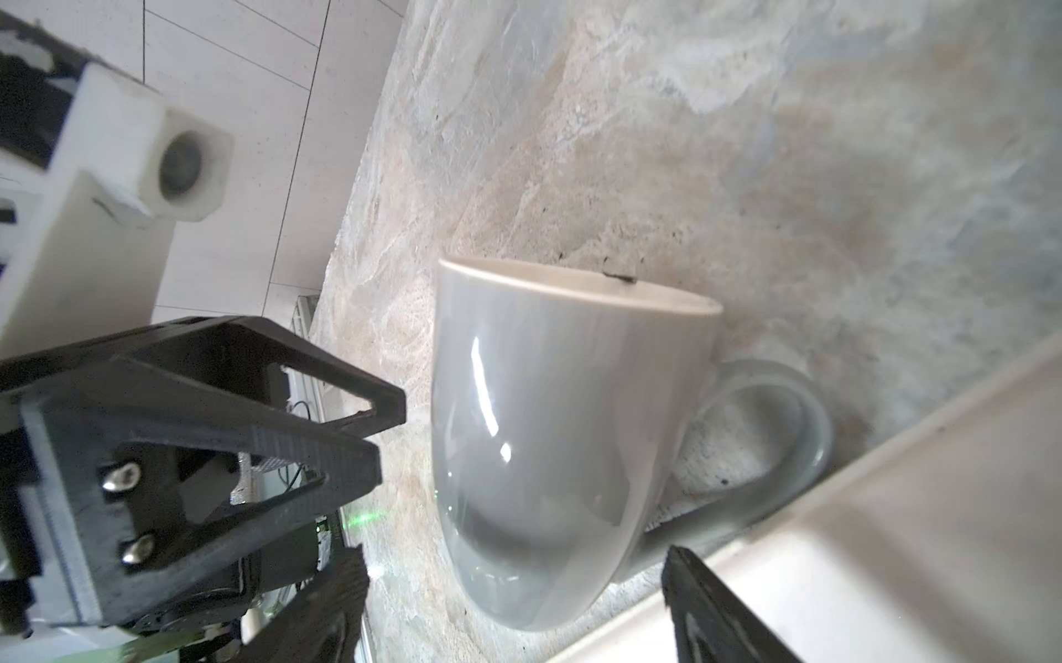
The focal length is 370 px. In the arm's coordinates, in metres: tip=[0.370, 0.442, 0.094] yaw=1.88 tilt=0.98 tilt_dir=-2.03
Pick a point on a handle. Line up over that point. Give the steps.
Handle: at (702, 528)
Where the gripper would land: (641, 518)
Offset right in the picture ≈ 0.025 m
Offset up in the picture ≈ 0.003 m
Picture right, in the arm's axes = (cos(yaw), sin(yaw)) = (cos(1.88), sin(1.88)) = (-0.304, 0.953)
Picture up, in the arm's axes = (-sin(yaw), cos(yaw)) = (-0.953, -0.304)
Move = offset right × picture right + offset up × picture up = 0.025 × (-0.304, 0.953) + 0.003 × (-0.953, -0.304) = (-0.010, 0.023) m
New position = tip + move = (0.370, 0.442) + (-0.010, 0.023) = (0.360, 0.465) m
Distance to move = √((-0.010)² + 0.023²) = 0.025 m
Already lined up (within 0.02 m)? 0.025 ≥ 0.02, so no
